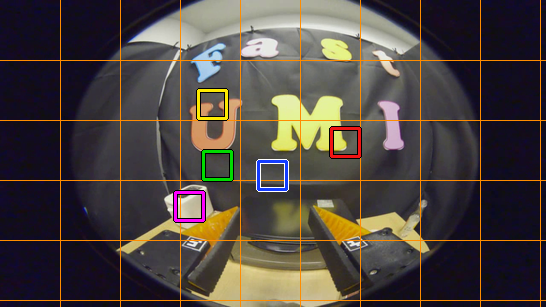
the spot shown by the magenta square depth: 41.8 centimetres.
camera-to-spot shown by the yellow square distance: 63.1 centimetres.
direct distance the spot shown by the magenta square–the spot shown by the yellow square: 58.4 centimetres.
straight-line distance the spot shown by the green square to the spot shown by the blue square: 28.0 centimetres.
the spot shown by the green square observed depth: 64.2 centimetres.
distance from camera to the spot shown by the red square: 58.9 centimetres.
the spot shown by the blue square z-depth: 62.4 centimetres.
